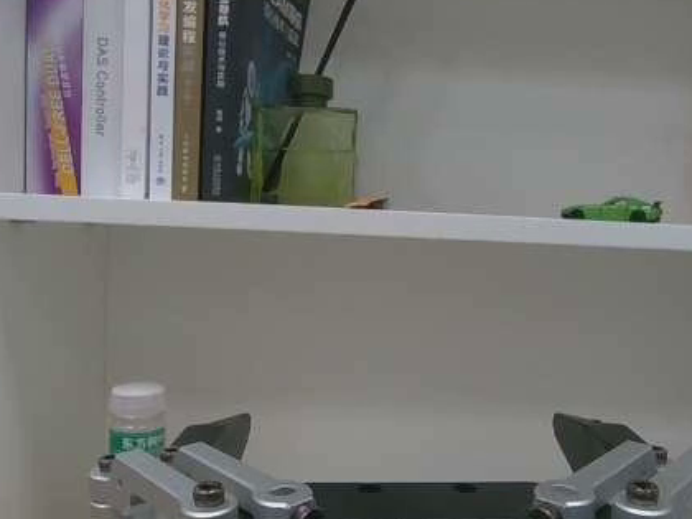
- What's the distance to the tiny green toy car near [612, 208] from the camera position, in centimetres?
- Around 53.8 centimetres
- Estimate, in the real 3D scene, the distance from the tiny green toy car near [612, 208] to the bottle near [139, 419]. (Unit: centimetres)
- Around 41.4 centimetres
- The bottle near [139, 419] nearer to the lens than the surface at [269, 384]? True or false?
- True
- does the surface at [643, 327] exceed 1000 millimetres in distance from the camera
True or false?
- False
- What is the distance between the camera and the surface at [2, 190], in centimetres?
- Around 47.9 centimetres
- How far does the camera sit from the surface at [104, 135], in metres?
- Around 0.506 metres
